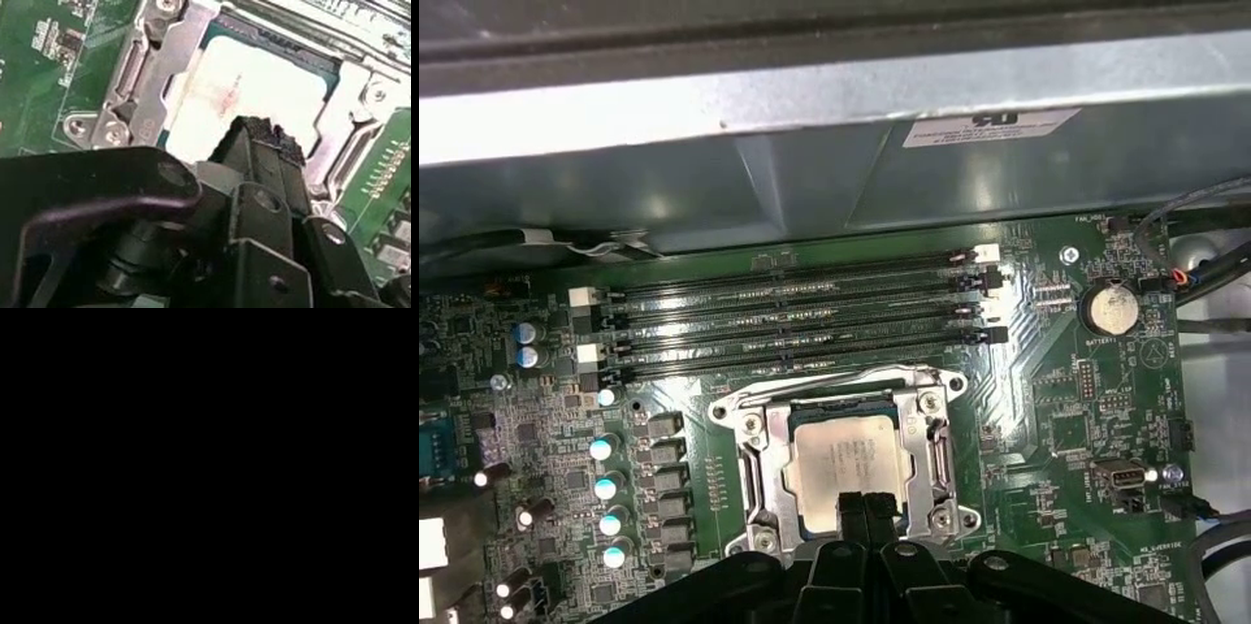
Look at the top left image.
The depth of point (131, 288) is 106 millimeters.
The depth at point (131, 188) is 101 millimeters.
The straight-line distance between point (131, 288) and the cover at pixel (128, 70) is 96 millimeters.
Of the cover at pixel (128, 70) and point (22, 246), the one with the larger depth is the cover at pixel (128, 70).
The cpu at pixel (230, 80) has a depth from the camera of 187 millimeters.
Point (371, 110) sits 191 millimeters from the camera.
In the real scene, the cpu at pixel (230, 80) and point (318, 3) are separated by 34 millimeters, point to point.
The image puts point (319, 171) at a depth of 201 millimeters.
